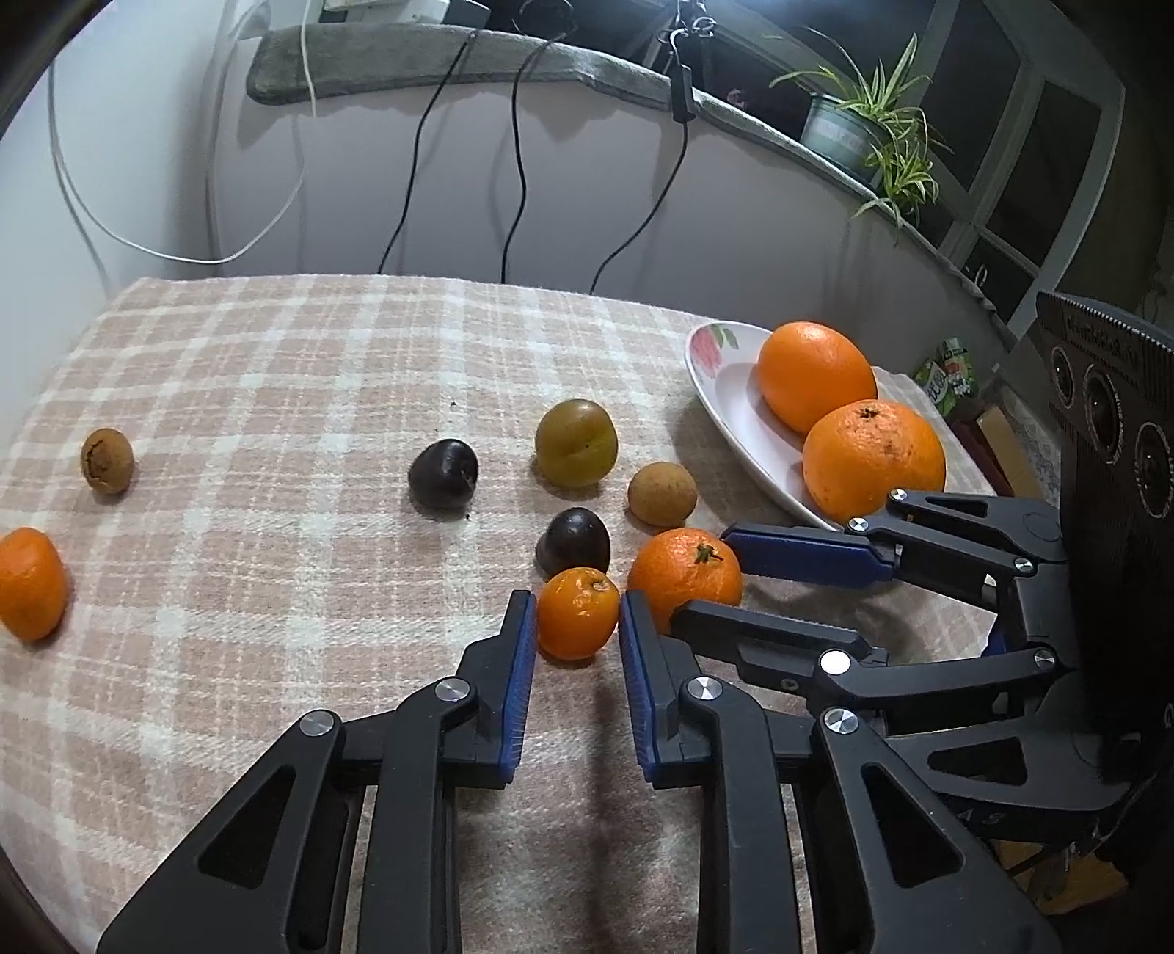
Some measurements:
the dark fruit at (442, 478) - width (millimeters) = 24
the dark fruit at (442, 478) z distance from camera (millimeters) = 142
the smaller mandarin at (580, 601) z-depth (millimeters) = 119
